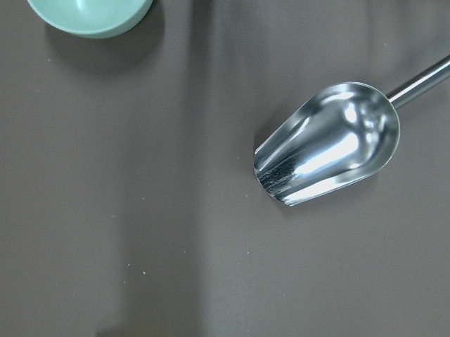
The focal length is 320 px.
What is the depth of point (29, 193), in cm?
36.7
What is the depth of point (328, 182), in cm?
33.9
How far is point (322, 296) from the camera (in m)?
0.358
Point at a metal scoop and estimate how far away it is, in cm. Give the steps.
Location: (328, 144)
Endpoints: (339, 84), (376, 172)
Apparent size = √((376 − 339)² + (172 − 84)²) = 95 px
True size ≈ 9.6 cm
Distance = focal length × true size / apparent size = 320 × 9.6 / 95 = 32.3 cm
